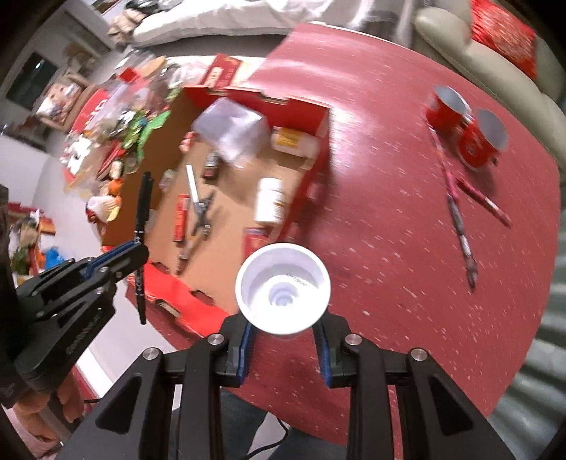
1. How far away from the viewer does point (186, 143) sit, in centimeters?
33.2 centimeters
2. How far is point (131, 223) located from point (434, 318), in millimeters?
484 millimeters
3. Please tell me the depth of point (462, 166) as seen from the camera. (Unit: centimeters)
24.8 centimeters
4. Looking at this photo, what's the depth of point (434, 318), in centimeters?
23.8 centimeters
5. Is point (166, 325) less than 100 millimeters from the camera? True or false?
false
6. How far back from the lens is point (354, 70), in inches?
11.8 inches
